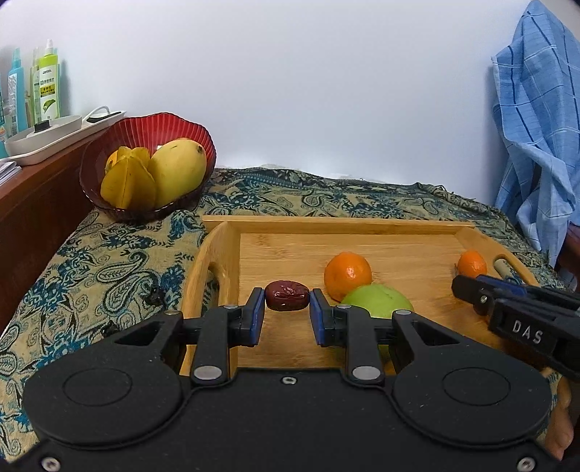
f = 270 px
Operator: what depth is the red bowl at (160, 125) at
Robot: approximately 42.4 cm
Operator: Length of the straight line joining the dark red jujube at (287, 300) and the wooden tray at (326, 222)?
Robot: approximately 17.5 cm
Operator: The mango at (178, 171) is how far from the green apple at (376, 300)?
Robot: approximately 28.5 cm
Operator: Roughly how far is the red bowl at (160, 125) from the paisley cloth at (90, 275) in the actual scene?
Robot: approximately 30.2 cm
Operator: The green apple at (376, 300) is less than 8 cm from camera, true? Yes or no?
Robot: no
